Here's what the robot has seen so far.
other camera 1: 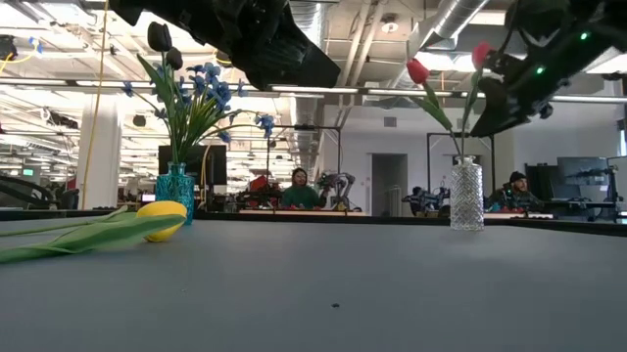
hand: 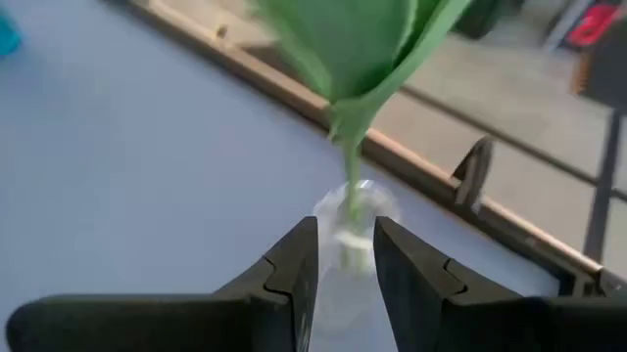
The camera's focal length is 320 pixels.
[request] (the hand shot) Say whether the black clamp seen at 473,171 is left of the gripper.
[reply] nope
